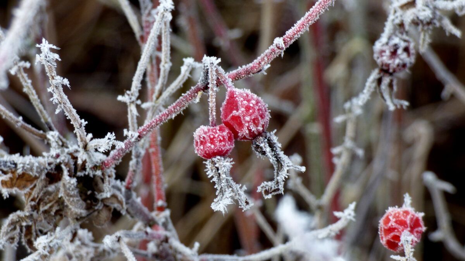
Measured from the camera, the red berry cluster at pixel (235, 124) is 17.1 cm away.
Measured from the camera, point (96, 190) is 19.0 cm away.
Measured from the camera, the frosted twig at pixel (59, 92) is 16.7 cm away.
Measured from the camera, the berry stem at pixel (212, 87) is 16.9 cm away.
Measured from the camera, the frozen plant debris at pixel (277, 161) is 17.3 cm away.
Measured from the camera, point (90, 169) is 18.5 cm away.
